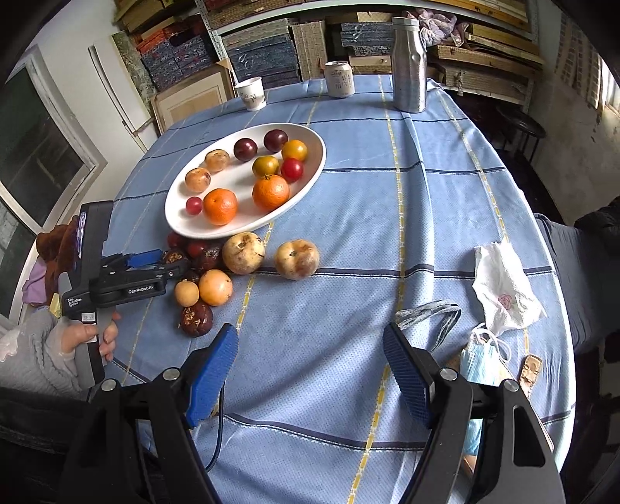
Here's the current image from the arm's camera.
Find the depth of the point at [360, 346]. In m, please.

Roughly 0.195 m

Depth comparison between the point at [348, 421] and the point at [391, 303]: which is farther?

The point at [391, 303]

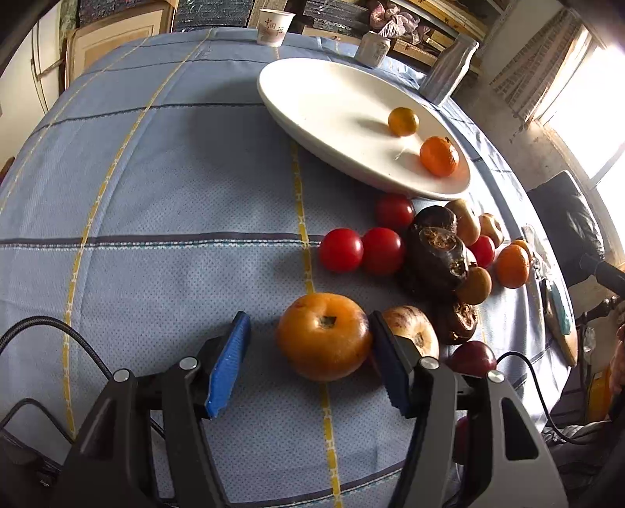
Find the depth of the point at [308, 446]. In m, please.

Roughly 0.100 m

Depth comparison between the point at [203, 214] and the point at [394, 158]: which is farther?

The point at [394, 158]

